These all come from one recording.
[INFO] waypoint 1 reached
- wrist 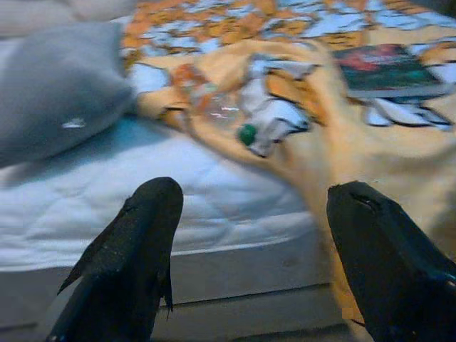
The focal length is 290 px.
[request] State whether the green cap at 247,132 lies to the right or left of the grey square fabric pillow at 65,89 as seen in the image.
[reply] right
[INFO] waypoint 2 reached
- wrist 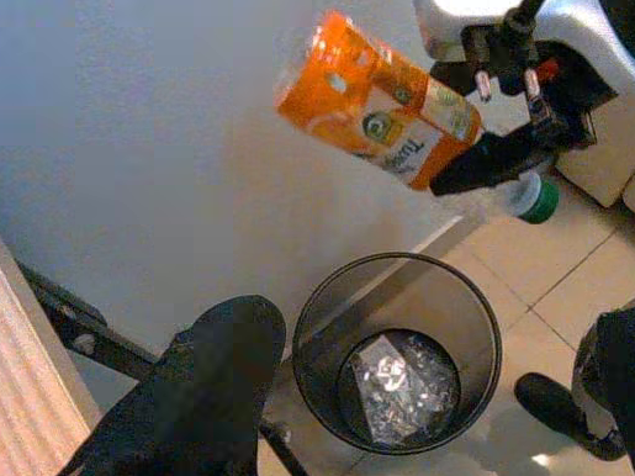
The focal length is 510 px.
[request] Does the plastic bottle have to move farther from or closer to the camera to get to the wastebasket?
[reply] farther
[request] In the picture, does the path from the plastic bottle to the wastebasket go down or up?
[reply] down
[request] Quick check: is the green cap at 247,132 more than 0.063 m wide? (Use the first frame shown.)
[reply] No
